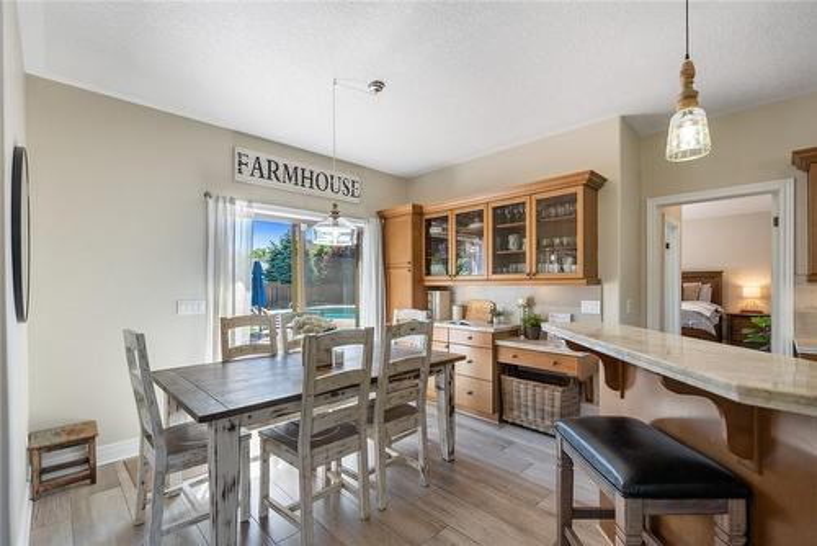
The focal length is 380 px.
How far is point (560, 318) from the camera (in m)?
3.566
